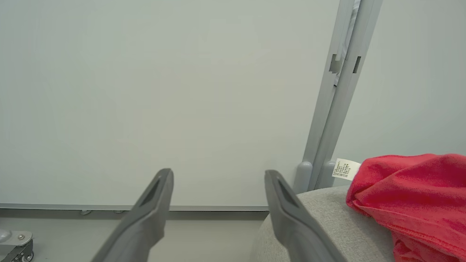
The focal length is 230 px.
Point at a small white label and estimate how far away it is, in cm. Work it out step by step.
Pixel: (346, 168)
Opposite edges: (334, 166), (357, 172)
Apparent size = sqrt((357 - 334)^2 + (172 - 166)^2) = 24 px
True size ≈ 3.0 cm
Distance = focal length * true size / apparent size = 230 * 3.0 / 24 = 28.8 cm
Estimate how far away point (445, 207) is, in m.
0.191
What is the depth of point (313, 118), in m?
0.558
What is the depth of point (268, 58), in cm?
48.9
